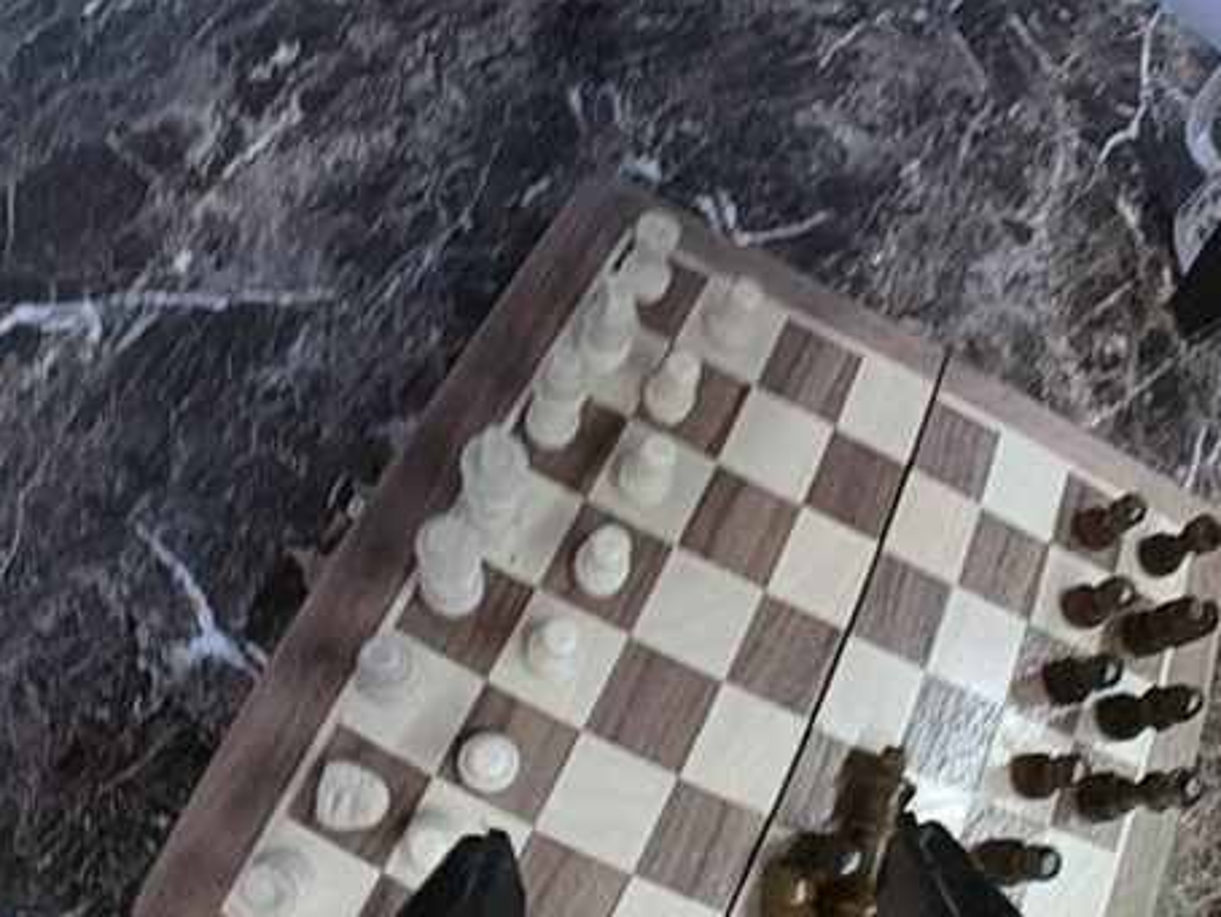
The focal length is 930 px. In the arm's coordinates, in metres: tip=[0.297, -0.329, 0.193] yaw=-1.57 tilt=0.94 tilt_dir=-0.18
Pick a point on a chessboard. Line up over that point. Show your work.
Chessboard: at (851, 566)
Spot straight below the gripper: (567, 854)
Gap right in the image ≈ 0.084 m
Gap up in the image ≈ 0.086 m
Image right, in the arm's axes = (cos(yaw), sin(yaw)) = (cos(-1.57), sin(-1.57)) = (0.001, -1.000)
Image up, in the arm's axes = (-sin(yaw), cos(yaw)) = (1.000, 0.001)
Move = gap right * image right + gap up * image up = 0.084 * (0.001, -1.000) + 0.086 * (1.000, 0.001) = (0.086, -0.084) m
Goal = tip + move = (0.297, -0.329) + (0.086, -0.084) = (0.383, -0.413) m
Distance to move = sqrt(0.086^2 + (-0.084)^2) = 0.120 m
Lined up before moving (within 0.02 m)? 0.120 >= 0.02, so no
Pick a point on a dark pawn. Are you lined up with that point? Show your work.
Dark pawn: at (1090, 606)
Spot straight below the gripper: (567, 854)
Gap right in the image ≈ 0.164 m
Gap up in the image ≈ 0.069 m
Image right, in the arm's axes = (cos(yaw), sin(yaw)) = (cos(-1.57), sin(-1.57)) = (0.001, -1.000)
Image up, in the arm's axes = (-sin(yaw), cos(yaw)) = (1.000, 0.001)
Move = gap right * image right + gap up * image up = 0.164 * (0.001, -1.000) + 0.069 * (1.000, 0.001) = (0.069, -0.164) m
Goal = tip + move = (0.297, -0.329) + (0.069, -0.164) = (0.366, -0.493) m
Distance to move = sqrt(0.069^2 + (-0.164)^2) = 0.178 m
Lined up (within 0.02 m)? 0.178 >= 0.02, so no
